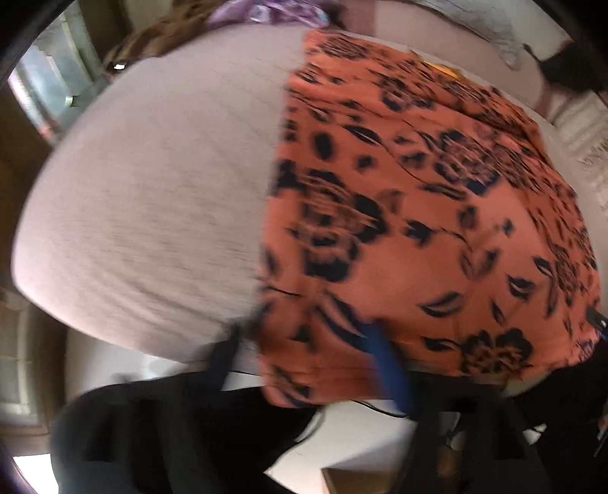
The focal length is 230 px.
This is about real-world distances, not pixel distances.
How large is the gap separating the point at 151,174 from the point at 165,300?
10.9cm

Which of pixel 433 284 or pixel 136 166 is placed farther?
pixel 136 166

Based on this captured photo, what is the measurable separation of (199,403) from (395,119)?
24.0 cm

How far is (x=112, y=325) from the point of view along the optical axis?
11.2 centimetres

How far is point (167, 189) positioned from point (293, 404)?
165 mm

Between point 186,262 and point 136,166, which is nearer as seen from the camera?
point 186,262

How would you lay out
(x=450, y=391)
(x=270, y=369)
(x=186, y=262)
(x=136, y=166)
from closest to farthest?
(x=450, y=391)
(x=270, y=369)
(x=186, y=262)
(x=136, y=166)

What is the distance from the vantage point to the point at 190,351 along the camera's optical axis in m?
0.115

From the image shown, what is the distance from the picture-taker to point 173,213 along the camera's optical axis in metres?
0.140

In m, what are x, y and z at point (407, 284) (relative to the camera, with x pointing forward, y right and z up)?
(0.122, 0.058, -0.013)

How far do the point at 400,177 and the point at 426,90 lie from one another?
0.537 feet

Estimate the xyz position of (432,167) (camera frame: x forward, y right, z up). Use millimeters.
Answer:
(152, 100, 73)

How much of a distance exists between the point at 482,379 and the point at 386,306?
9.1 cm

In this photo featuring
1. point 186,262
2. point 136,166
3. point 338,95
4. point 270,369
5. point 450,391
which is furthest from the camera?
point 338,95

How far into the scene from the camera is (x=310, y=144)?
146 mm

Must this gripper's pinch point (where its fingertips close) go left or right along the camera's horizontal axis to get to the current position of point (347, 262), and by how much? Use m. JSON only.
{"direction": "right", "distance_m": 0.023}

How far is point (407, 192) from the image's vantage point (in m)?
0.141

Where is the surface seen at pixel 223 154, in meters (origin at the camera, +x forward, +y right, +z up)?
(0.159, -0.062, 0.082)

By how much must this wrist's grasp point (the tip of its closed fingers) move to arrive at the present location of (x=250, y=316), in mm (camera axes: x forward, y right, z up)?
(-10, -28, 5)

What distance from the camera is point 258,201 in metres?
0.144

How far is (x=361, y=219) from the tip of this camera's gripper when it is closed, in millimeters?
68

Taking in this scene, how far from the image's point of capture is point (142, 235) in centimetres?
13.4

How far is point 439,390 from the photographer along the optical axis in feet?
0.201

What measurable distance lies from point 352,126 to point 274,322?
6.04 inches

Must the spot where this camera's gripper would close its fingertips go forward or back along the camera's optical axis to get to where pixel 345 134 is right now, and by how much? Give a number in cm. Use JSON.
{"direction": "forward", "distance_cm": 2.5}

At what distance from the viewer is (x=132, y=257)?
12.9 centimetres
